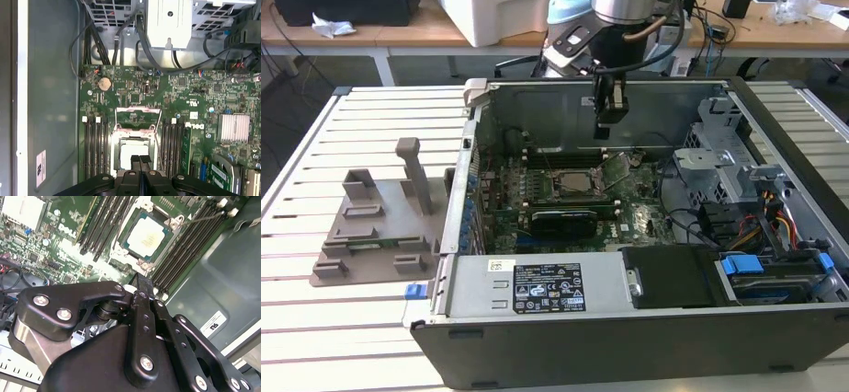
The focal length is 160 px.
Which is farther out, point (252,285) or point (248,207)? -> Point (248,207)
Checking: how far is point (258,259) from my camera right now? Measure in cm. Roughly is fine. Don't use digits. -> Seventeen centimetres
please estimate depth for the cpu at (147,236)
Measure in cm. Roughly is fine. Don't use digits. -> Twenty-three centimetres
Distance from point (149,336) to the cpu at (147,236)? Measure in cm. Roughly is fine. Don't use digits. -> Eighteen centimetres
What's the range from the camera to point (149,336)? Measure in cm. Roughly is fine. Don't use digits. -> Eight centimetres
